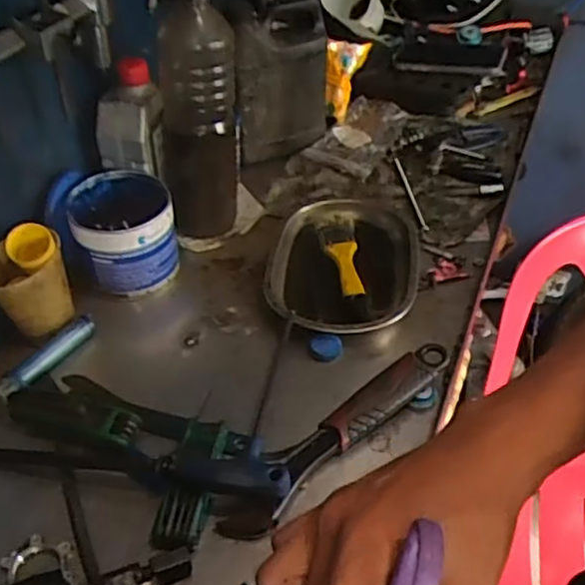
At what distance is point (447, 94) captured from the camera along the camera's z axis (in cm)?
93.3

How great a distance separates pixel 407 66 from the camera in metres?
0.970

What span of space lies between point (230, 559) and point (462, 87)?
2.374 ft

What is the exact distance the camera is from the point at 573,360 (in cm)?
33.7

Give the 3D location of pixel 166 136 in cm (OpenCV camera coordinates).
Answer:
(-12.9, -16.0, 67.7)

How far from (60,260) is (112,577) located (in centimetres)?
29.3

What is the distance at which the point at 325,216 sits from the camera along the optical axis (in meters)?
0.768

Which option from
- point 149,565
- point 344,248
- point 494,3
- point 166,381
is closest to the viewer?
point 149,565

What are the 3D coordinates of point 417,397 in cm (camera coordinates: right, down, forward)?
(11.0, 9.3, 57.2)

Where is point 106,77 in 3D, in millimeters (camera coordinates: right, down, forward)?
(-189, -219, 675)

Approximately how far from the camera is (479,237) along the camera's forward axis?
29.62 inches

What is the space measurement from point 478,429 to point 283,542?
0.112 meters

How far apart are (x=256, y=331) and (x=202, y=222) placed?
0.179 metres

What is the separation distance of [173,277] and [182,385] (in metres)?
0.141

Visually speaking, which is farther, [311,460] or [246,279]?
[246,279]

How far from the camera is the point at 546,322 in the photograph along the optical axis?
1.489 meters

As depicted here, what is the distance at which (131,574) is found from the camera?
457 millimetres

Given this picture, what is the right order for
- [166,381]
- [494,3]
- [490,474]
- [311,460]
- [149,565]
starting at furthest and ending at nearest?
[494,3]
[166,381]
[311,460]
[149,565]
[490,474]

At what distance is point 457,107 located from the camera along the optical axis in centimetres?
94.8

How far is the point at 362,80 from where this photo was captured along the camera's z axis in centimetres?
95.9

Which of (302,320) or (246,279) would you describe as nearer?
(302,320)

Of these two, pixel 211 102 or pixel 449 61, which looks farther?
pixel 449 61

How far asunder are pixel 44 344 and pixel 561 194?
104.7 centimetres
